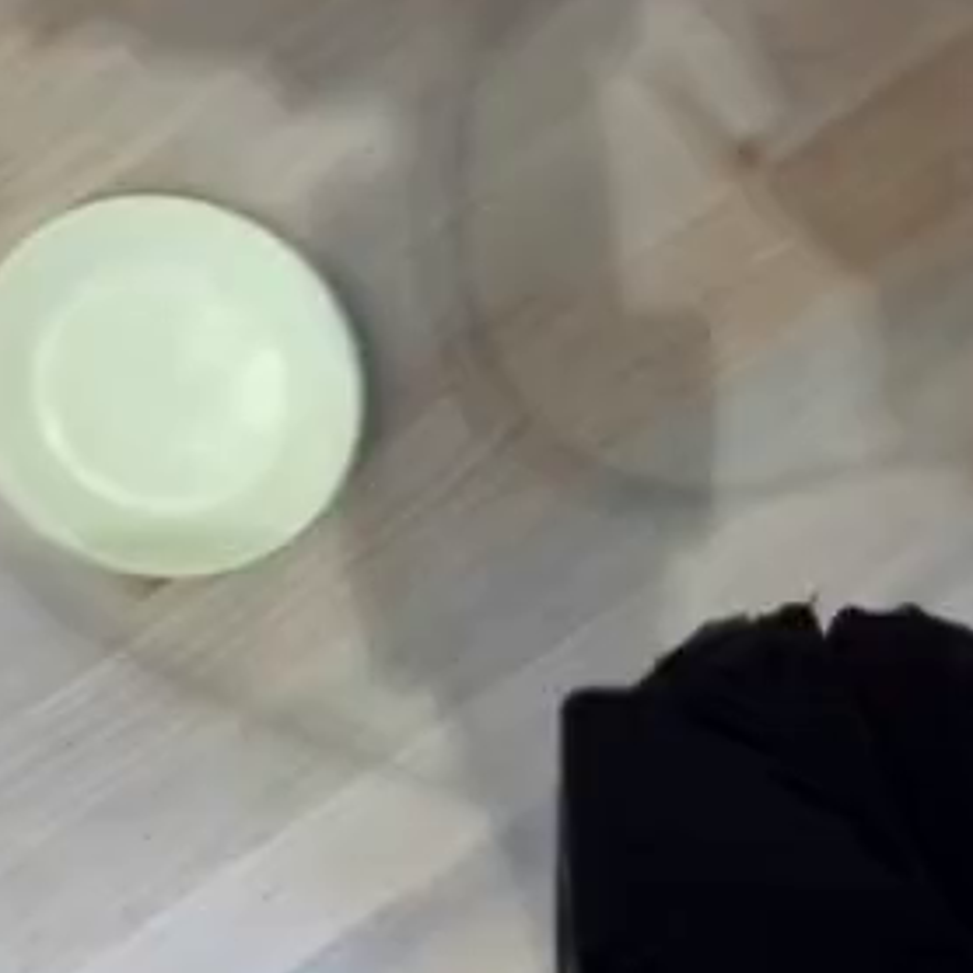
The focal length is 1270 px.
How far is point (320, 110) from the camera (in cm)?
37.6
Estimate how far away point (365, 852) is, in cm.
44.0
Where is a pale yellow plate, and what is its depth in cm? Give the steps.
Location: (159, 358)
Endpoints: (20, 245), (302, 528)
Apparent size = √((302 - 20)² + (528 - 245)²) = 400 px
Real size ≈ 11.5 cm
Distance = focal length × real size / apparent size = 1270 × 11.5 / 400 = 36.5 cm
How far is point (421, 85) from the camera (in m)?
0.379
